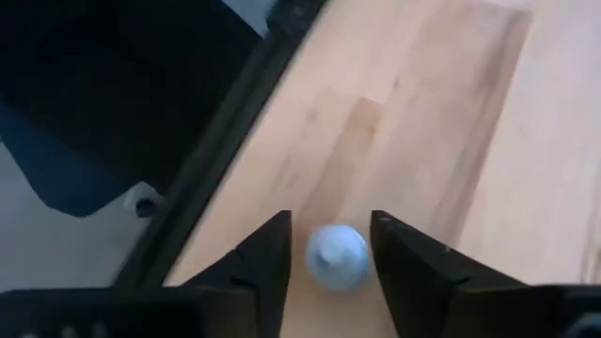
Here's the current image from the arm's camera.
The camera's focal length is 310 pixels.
Input: Point (542,290) and the small white-capped bottle at pixel (337,253): which one is nearer to the camera?
[a] point (542,290)
[b] the small white-capped bottle at pixel (337,253)
Output: a
Input: Tell me the distance between the camera and point (561,201).
[a] 1.1 in
[b] 4.3 in
[c] 2.1 in
Output: b
Input: distance from point (317,29) to the small white-capped bottle at pixel (337,253)?
[a] 21.7 in
[b] 4.6 in
[c] 10.0 in
[d] 2.1 in
Output: b
Input: Point (361,263) or point (464,108), farther from camera?
[a] point (361,263)
[b] point (464,108)
Output: b
Input: Please report the distance between the lens and point (317,29).
[a] 13.0 in
[b] 59.0 in
[c] 6.1 in
[d] 27.7 in
Output: c
Input: Quick one: depth of point (498,161)?
[a] 1.0 in
[b] 4.6 in
[c] 2.8 in
[d] 1.7 in
Output: b
Input: What distance separates point (270,182) from the camera?
[a] 3.4 in
[b] 5.1 in
[c] 2.2 in
[d] 1.5 in
Output: b
